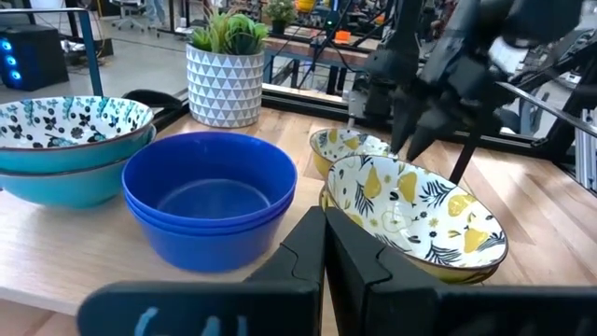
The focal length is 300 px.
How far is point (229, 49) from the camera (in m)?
0.489
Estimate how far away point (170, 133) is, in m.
0.475
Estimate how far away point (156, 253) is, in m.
0.221
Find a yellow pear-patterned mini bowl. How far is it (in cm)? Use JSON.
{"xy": [409, 206], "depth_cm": 25.0}
